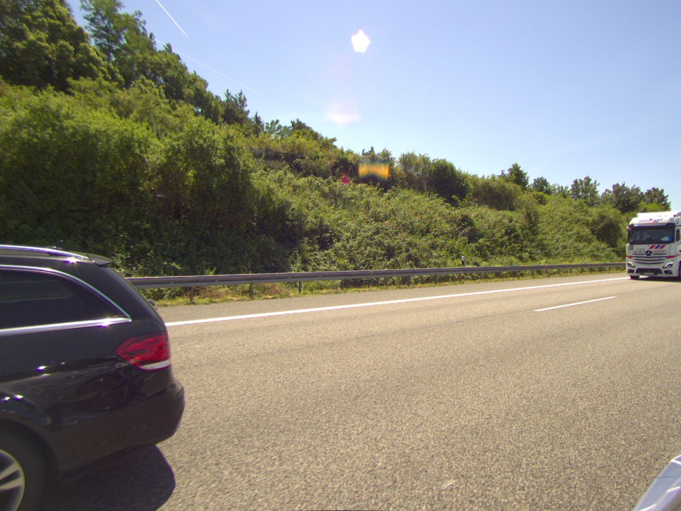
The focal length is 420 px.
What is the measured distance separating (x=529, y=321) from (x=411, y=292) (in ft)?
22.2

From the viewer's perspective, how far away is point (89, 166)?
1481 centimetres

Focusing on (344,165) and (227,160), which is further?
(344,165)

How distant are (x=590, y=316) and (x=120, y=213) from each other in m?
15.6

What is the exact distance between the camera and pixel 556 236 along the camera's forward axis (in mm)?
39054

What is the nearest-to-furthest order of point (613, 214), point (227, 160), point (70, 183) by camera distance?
point (70, 183), point (227, 160), point (613, 214)

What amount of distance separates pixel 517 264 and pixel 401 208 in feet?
28.9

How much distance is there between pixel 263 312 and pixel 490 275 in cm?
1917

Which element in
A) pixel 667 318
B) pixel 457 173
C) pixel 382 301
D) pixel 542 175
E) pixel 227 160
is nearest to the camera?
pixel 667 318

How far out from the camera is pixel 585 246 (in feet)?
130

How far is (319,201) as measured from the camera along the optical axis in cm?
2292

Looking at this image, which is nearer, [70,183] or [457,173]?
[70,183]

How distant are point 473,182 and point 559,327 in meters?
32.9

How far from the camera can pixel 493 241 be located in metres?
30.1

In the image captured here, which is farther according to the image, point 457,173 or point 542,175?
point 542,175

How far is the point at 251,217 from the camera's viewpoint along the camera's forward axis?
19.6 metres

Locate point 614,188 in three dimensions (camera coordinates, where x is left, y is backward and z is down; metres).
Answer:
(-47.73, -72.87, -11.27)

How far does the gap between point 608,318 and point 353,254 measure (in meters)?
12.1

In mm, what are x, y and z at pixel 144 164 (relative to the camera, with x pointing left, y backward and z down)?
(7900, -17095, -3546)

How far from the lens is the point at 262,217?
19.6 m

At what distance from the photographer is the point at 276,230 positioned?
65.4ft

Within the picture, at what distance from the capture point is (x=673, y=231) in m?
24.8

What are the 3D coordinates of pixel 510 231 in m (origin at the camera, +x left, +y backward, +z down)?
(-13.30, -32.90, -1.86)
